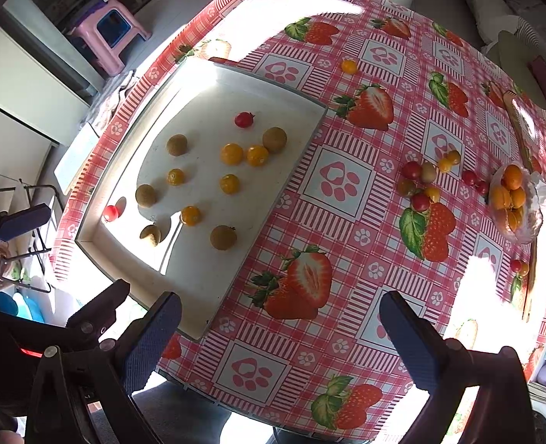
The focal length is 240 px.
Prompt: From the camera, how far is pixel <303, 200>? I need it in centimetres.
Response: 25.7 centimetres

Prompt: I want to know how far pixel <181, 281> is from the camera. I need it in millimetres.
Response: 248 millimetres

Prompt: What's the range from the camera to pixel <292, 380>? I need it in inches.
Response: 9.0 inches

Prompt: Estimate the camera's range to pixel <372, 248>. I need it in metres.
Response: 0.246 metres

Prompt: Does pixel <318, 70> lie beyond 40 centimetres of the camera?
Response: No

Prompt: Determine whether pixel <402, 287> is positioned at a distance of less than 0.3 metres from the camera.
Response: Yes

